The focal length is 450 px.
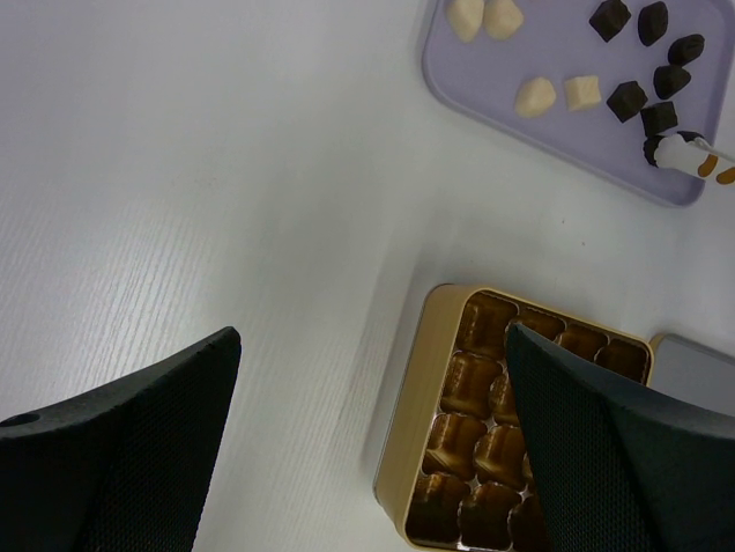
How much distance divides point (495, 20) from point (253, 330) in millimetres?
302

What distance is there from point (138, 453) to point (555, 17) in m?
0.443

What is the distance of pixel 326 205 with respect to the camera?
32.9 cm

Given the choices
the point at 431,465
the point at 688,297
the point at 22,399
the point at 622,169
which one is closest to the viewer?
the point at 22,399

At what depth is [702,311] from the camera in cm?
44.8

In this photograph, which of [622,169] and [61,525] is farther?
[622,169]

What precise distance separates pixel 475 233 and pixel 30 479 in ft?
1.112

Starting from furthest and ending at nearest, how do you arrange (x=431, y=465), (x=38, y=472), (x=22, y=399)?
(x=431, y=465)
(x=22, y=399)
(x=38, y=472)

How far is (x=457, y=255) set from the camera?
36.2 cm

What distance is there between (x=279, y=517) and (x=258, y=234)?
7.97 inches

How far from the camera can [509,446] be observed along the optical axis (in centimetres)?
34.5

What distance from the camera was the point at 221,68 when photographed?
305mm

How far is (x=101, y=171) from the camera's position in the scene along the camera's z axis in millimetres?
285

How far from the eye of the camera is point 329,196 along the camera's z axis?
0.329m

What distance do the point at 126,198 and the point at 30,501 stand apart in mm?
264

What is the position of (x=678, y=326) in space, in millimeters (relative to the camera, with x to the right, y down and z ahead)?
(308, 50, 439)

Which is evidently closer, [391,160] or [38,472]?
[38,472]

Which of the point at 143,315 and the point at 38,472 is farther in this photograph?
the point at 143,315

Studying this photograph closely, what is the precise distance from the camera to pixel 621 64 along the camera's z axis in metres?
0.408

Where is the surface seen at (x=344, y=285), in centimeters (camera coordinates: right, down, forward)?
(-1.6, 0.7, 33.4)

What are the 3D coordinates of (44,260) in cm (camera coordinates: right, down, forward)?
(-19.7, -0.9, 27.6)

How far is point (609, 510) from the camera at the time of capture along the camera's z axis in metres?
0.082

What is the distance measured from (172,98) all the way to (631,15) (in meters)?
0.388
